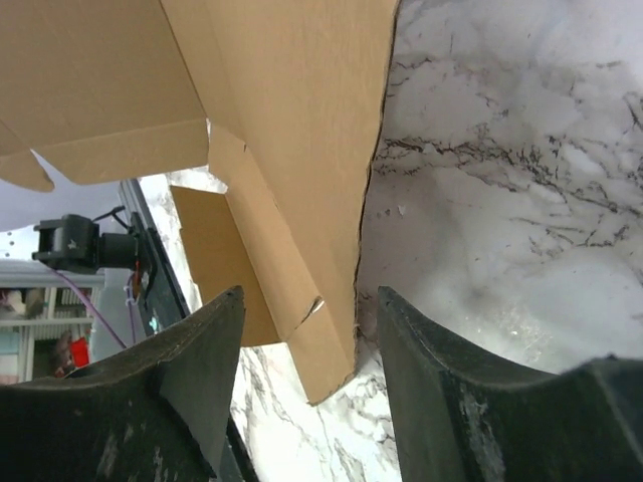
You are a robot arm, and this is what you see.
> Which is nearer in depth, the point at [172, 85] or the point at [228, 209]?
the point at [172, 85]
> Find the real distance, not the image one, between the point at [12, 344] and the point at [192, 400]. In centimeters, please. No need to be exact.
256 cm
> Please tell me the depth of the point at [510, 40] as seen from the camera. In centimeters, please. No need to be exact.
19 cm
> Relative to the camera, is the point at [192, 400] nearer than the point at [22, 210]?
yes
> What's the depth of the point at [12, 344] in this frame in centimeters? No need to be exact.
203 cm
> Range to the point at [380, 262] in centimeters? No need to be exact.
25 cm
